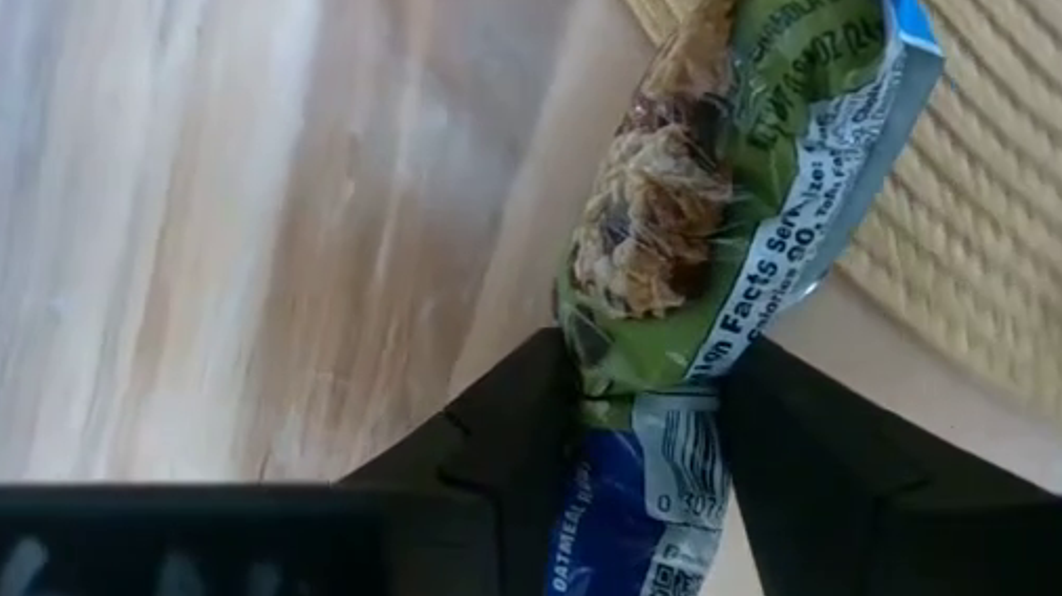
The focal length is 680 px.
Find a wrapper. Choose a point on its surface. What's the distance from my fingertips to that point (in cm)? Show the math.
Where the fingertips would meet: pixel (649, 361), depth ≈ 11.0 cm
Wrapper: pixel (779, 99), depth ≈ 7.8 cm
Forward = object depth - fingertip depth = 7.8 - 11.0 = -3.2 cm
Right of the fingertips ≈ 1.2 cm
Down from the fingertips ≈ -3.5 cm
Total distance = √(forward² + right² + down²) = √((-3.2)² + 1.2² + (-3.5)²) = 4.9 cm
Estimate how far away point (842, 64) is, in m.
0.077
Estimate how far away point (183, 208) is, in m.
0.110
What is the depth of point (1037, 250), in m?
0.101
